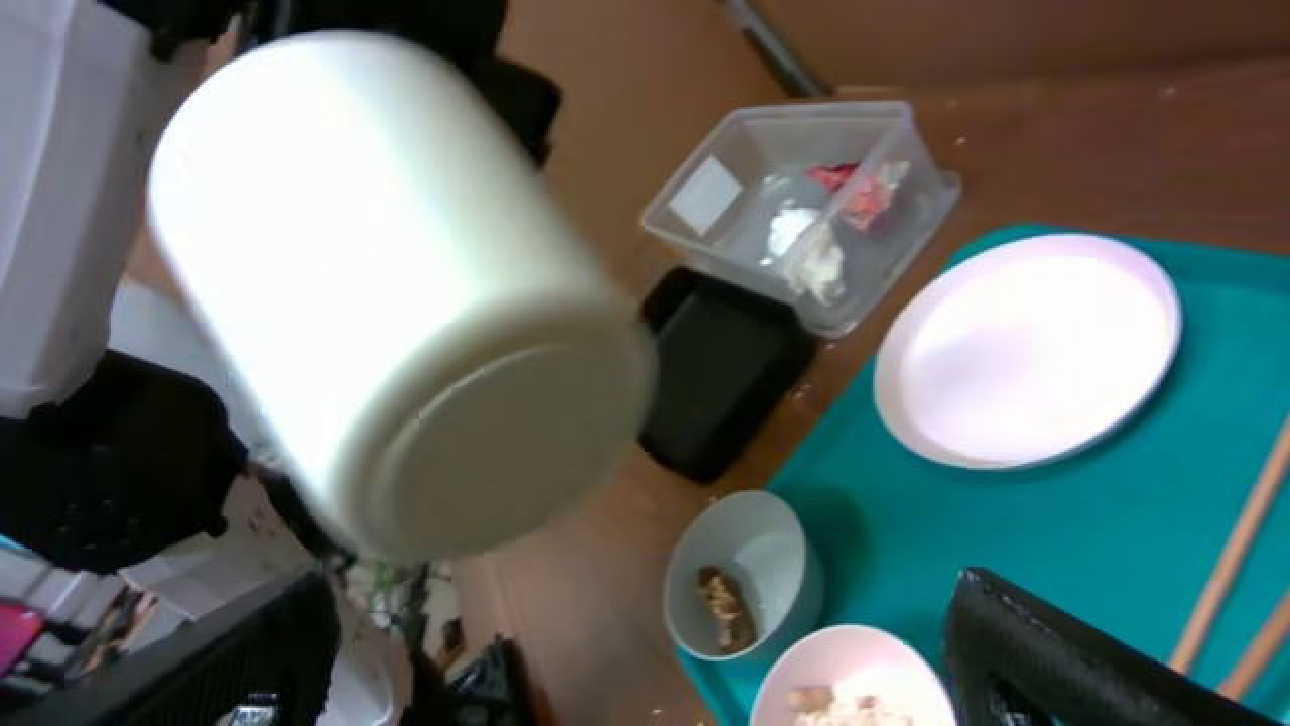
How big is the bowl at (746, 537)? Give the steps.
True size ≈ 11.1 cm
Edges: (743, 493), (743, 658)
Size in the image = 658 - 493 = 165 px
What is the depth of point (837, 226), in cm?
52.8
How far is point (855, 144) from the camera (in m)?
0.627
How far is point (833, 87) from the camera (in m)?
0.866
